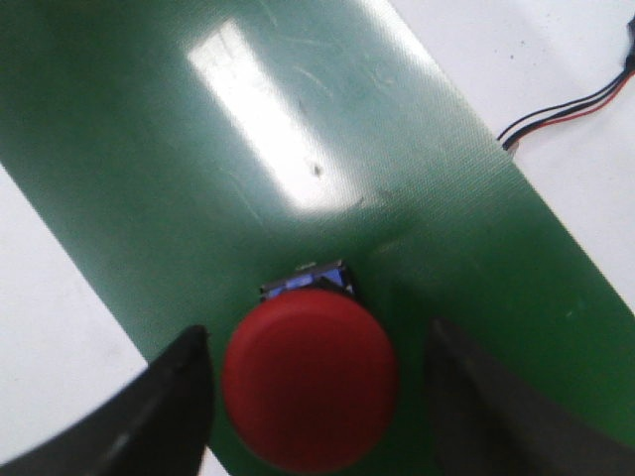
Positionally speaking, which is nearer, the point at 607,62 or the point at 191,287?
the point at 191,287

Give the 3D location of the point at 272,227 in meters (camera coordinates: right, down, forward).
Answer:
(-0.015, 0.000, 0.179)

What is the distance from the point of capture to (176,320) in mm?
180

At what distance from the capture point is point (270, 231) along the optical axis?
0.587 ft

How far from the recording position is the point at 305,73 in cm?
17.9

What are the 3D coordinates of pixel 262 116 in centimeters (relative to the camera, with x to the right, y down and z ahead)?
(-1.9, -4.0, 18.0)

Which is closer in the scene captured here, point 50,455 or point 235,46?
point 50,455

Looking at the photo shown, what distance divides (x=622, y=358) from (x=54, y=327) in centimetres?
25.5

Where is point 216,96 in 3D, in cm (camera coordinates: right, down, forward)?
(-3.6, -4.8, 18.0)

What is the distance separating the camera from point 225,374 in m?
0.11

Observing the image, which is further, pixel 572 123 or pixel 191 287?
pixel 572 123

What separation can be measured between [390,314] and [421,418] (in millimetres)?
38

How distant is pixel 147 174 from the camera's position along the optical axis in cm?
18.1

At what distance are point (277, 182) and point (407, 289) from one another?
6.1 cm

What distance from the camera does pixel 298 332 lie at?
106mm

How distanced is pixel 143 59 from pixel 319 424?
14.5cm

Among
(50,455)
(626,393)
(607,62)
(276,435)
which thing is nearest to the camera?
(50,455)

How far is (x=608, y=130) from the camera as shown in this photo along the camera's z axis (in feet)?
0.80

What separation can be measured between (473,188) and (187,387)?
12.1 cm

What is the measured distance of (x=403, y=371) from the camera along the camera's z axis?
177 mm

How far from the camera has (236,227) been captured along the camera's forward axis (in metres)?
0.18

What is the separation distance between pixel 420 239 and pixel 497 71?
0.12 m

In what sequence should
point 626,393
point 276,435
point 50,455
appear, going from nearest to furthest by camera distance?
1. point 50,455
2. point 276,435
3. point 626,393
